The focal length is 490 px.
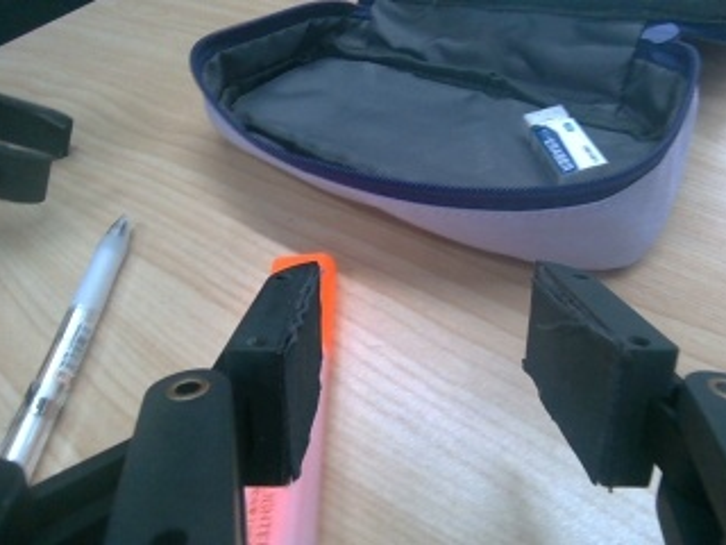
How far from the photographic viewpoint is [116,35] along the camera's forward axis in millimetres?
398

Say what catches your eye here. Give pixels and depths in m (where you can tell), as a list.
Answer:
- highlighter (330,312)
- small white eraser (566,141): 0.191 m

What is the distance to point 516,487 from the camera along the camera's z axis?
13.2 cm

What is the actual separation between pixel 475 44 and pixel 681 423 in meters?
0.24

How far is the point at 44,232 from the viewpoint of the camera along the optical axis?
0.795 feet

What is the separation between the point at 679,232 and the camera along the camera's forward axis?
6.94 inches

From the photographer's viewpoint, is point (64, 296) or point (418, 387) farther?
point (64, 296)

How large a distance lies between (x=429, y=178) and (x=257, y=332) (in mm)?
145

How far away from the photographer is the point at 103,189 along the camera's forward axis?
0.26 m

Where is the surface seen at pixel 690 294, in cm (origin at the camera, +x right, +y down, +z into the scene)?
(11.0, 0.7, 15.9)

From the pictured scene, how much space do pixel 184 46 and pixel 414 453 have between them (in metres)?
0.34

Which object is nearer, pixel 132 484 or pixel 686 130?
pixel 132 484

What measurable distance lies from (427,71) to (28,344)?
0.731 ft

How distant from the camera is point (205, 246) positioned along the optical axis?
0.22 metres

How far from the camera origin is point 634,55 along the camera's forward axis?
0.668ft

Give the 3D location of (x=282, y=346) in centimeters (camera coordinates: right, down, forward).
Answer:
(-1.2, 1.1, 7.2)

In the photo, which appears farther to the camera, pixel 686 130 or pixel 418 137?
pixel 418 137

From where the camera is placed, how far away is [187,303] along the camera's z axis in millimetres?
196
